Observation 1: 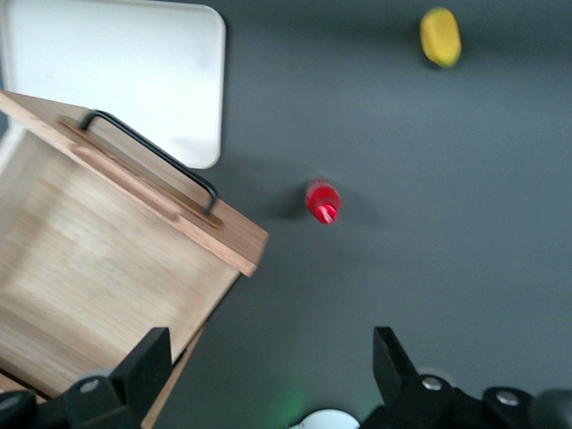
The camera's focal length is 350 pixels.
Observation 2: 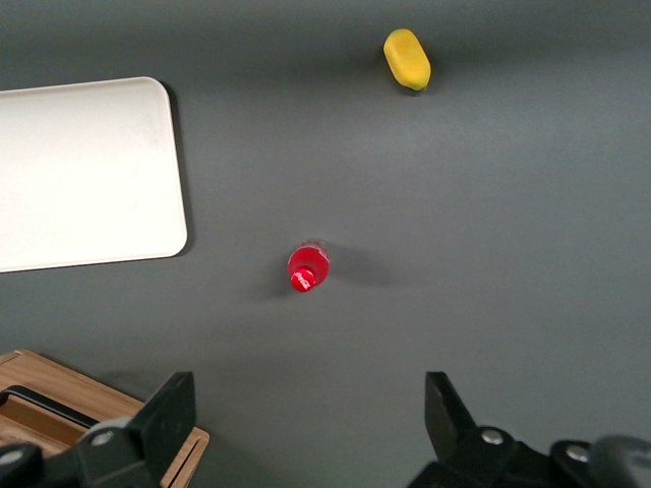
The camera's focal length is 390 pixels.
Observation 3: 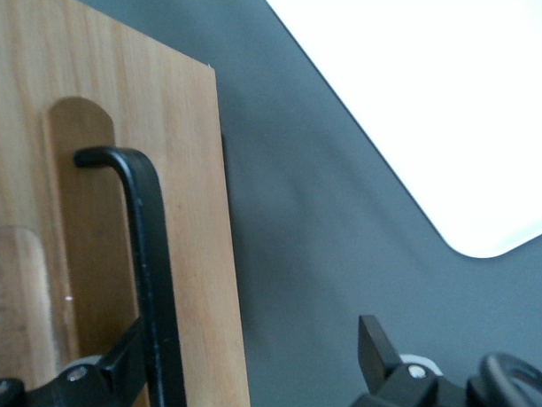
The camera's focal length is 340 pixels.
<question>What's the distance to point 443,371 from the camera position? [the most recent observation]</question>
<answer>Approximately 13 inches.</answer>
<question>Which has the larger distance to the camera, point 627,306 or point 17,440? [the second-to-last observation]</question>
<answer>Point 627,306.</answer>
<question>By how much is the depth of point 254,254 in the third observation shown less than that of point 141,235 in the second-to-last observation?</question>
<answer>7 inches.</answer>
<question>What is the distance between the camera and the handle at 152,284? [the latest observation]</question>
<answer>Approximately 5 inches.</answer>
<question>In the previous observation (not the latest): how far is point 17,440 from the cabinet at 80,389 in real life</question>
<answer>Approximately 5 inches.</answer>
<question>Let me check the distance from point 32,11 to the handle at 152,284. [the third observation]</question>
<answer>Approximately 4 inches.</answer>
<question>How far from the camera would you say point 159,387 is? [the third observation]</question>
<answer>Approximately 5 inches.</answer>
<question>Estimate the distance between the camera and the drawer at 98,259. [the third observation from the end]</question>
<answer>Approximately 15 inches.</answer>
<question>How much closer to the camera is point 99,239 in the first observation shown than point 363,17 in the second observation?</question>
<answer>8 inches.</answer>
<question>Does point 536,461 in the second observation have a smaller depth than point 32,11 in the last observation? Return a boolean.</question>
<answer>True</answer>
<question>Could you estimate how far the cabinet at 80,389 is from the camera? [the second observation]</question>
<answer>Approximately 24 inches.</answer>
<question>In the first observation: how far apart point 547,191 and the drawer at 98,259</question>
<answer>Approximately 29 inches.</answer>
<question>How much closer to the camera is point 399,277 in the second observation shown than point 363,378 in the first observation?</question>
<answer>4 inches.</answer>
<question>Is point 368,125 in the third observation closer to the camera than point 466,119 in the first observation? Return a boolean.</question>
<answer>True</answer>
